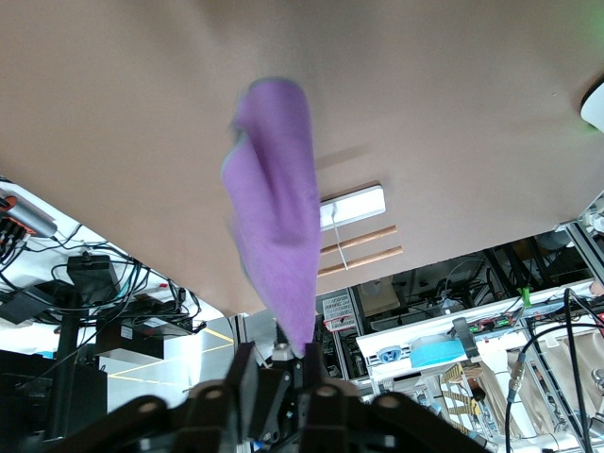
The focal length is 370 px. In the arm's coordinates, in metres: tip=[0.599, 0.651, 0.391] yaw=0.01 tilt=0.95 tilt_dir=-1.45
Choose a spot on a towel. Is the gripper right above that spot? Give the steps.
Towel: at (278, 216)
Spot straight below the gripper: above the image
Gap right in the image ≈ 0.012 m
Gap up in the image ≈ -0.078 m
Image right, in the arm's axes = (cos(yaw), sin(yaw)) = (cos(0.01), sin(0.01)) = (1.000, 0.010)
Image up, in the arm's axes = (-sin(yaw), cos(yaw)) = (-0.010, 1.000)
Move = gap right × image right + gap up × image up = 0.012 × (1.000, 0.010) + (-0.078) × (-0.010, 1.000) = (0.013, -0.078) m
New position = tip + move = (0.599, 0.651) + (0.013, -0.078) = (0.612, 0.573) m
Length of the move = √(0.013² + (-0.078)²) = 0.079 m
Lined up (within 0.02 m)? 0.079 ≥ 0.02, so no
